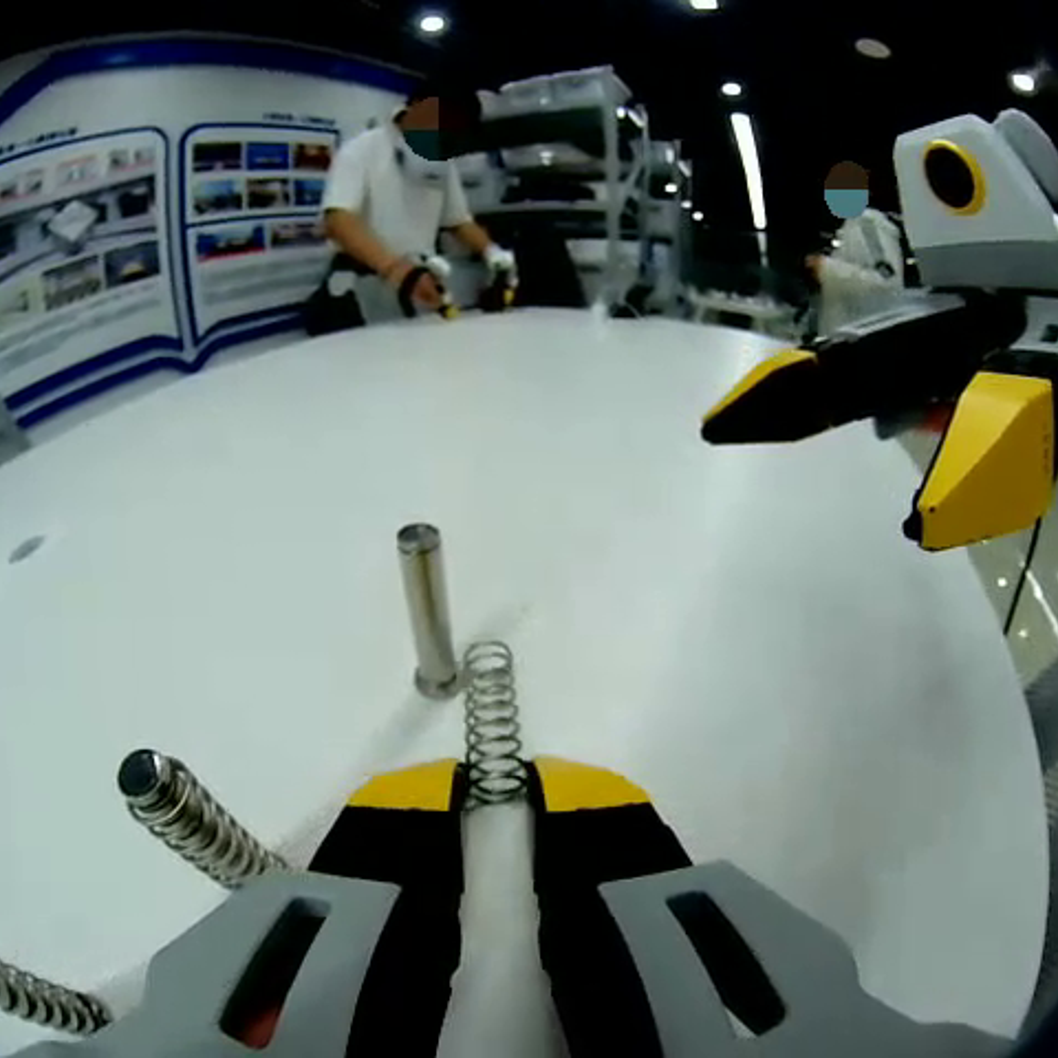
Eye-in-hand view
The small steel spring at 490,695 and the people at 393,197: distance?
Approx. 146.9 cm
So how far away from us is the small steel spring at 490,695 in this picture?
Approx. 14.6 cm
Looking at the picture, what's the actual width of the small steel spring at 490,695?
Approx. 1.6 cm
